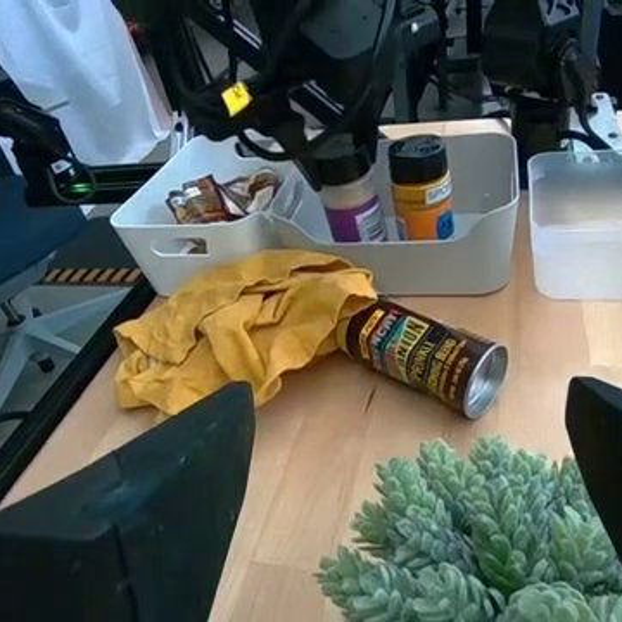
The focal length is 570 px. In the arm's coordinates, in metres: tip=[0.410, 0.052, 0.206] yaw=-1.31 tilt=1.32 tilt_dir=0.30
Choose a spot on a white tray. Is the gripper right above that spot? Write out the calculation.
White tray: pixel (482, 242)
Spot straight below the gripper: (433, 594)
Error right in the picture ≈ 0.065 m
Error up in the picture ≈ 0.294 m
Picture right, in the arm's axes = (cos(yaw), sin(yaw)) = (cos(-1.31), sin(-1.31)) = (0.258, -0.966)
Picture up, in the arm's axes = (-sin(yaw), cos(yaw)) = (0.966, 0.258)
Move = error right × picture right + error up × picture up = 0.065 × (0.258, -0.966) + 0.294 × (0.966, 0.258) = (0.301, 0.013) m
New position = tip + move = (0.410, 0.052) + (0.301, 0.013) = (0.711, 0.065) m
Distance to move = √(0.301² + 0.013²) = 0.301 m
Lined up (within 0.02 m)? 0.301 ≥ 0.02, so no
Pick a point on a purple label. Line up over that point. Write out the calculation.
Purple label: pixel (358, 215)
Spot straight below the gripper: (433, 594)
Error right in the picture ≈ -0.026 m
Error up in the picture ≈ 0.337 m
Picture right, in the arm's axes = (cos(yaw), sin(yaw)) = (cos(-1.31), sin(-1.31)) = (0.258, -0.966)
Picture up, in the arm's axes = (-sin(yaw), cos(yaw)) = (0.966, 0.258)
Move = error right × picture right + error up × picture up = -0.026 × (0.258, -0.966) + 0.337 × (0.966, 0.258) = (0.319, 0.112) m
New position = tip + move = (0.410, 0.052) + (0.319, 0.112) = (0.729, 0.164) m
Distance to move = √(0.319² + 0.112²) = 0.338 m
Already lined up (within 0.02 m)? 0.338 ≥ 0.02, so no
